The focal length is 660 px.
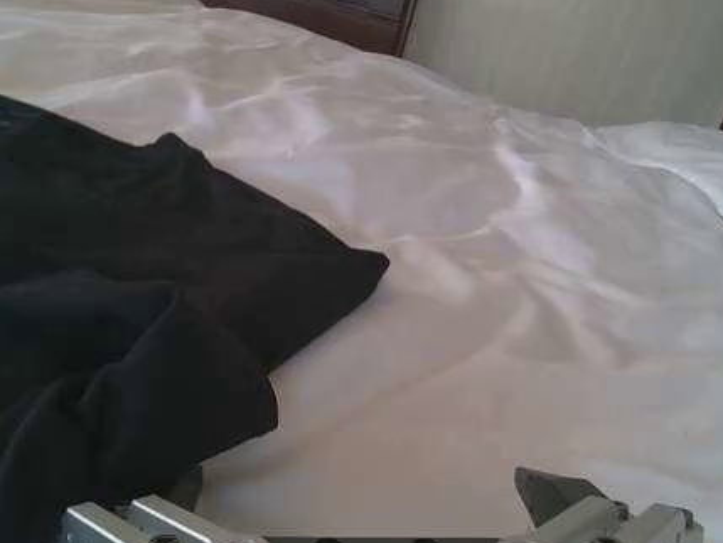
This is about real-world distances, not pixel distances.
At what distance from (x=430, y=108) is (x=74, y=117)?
600 millimetres

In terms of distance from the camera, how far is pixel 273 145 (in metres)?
0.512

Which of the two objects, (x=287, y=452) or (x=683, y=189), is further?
(x=683, y=189)

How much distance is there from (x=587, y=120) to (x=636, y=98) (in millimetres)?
238

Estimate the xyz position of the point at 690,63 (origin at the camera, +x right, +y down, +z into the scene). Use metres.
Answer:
(1.510, -0.952, 3.190)

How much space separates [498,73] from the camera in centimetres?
329.5

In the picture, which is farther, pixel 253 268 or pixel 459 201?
pixel 459 201

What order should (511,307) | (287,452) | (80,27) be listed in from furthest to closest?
(80,27)
(511,307)
(287,452)

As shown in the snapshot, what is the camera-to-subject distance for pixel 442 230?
1.567ft

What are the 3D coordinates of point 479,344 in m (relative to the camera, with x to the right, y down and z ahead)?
(0.054, 0.034, 0.303)

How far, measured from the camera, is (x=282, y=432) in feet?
0.700

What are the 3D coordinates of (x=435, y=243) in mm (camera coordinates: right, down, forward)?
(47, -17, 431)

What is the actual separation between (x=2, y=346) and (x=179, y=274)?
0.295 feet

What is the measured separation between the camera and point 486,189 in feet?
1.907

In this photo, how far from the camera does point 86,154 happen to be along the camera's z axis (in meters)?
0.365

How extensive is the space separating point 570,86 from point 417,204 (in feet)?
10.012

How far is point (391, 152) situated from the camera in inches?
22.39

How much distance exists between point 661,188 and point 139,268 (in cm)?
64.4

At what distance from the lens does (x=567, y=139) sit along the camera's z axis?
4.009 ft

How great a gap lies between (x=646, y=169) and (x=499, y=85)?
2628 mm

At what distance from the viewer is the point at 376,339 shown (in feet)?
0.932

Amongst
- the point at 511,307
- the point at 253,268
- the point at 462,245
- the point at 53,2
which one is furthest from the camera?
the point at 53,2

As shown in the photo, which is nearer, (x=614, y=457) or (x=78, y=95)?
(x=614, y=457)
